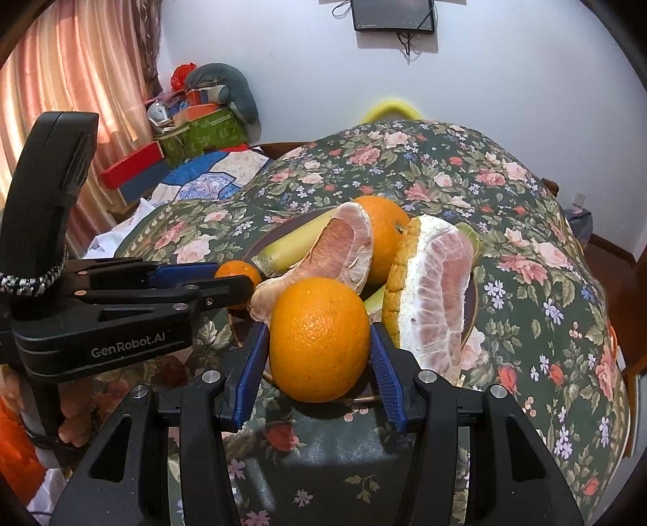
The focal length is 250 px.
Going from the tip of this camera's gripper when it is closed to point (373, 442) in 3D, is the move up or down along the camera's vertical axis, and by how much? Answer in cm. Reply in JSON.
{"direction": "down", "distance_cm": 5.9}

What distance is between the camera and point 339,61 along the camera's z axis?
1002 mm

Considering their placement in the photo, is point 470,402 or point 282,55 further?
point 282,55

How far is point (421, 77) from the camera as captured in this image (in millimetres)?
907

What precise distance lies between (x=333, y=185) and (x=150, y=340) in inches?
15.31

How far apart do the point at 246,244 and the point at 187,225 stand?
0.350 ft

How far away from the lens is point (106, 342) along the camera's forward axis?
2.44 inches

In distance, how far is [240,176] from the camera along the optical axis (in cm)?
84.2

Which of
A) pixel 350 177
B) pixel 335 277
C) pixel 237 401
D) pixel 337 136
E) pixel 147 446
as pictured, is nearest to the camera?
pixel 147 446

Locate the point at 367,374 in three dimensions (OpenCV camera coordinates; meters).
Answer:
(0.030, 0.062, 0.135)

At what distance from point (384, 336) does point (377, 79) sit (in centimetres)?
139.9

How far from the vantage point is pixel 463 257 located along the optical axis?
0.132 m

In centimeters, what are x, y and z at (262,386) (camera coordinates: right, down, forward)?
(-3.5, 7.8, 14.9)

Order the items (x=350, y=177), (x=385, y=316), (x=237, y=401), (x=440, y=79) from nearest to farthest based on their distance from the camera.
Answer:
(x=237, y=401) < (x=385, y=316) < (x=350, y=177) < (x=440, y=79)

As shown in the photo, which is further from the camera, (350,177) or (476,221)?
(350,177)

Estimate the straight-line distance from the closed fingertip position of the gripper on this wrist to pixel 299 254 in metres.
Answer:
0.080

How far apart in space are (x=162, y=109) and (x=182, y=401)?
197.3cm

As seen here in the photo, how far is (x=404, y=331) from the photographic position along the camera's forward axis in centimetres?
10.9

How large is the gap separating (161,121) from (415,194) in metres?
1.761

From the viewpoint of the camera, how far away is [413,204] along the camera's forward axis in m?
0.339

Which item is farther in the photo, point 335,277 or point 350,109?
point 350,109

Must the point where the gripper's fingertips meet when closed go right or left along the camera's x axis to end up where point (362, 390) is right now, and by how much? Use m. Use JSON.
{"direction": "right", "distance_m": 0.025}

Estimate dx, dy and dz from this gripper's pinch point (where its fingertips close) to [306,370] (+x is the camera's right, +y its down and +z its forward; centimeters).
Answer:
(-0.5, 0.7, -2.8)

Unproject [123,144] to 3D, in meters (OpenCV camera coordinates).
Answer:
(-1.266, -0.815, 1.127)

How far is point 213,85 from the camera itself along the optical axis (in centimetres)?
117.2

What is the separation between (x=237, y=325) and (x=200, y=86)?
173.7cm

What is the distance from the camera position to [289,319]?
11.0 centimetres
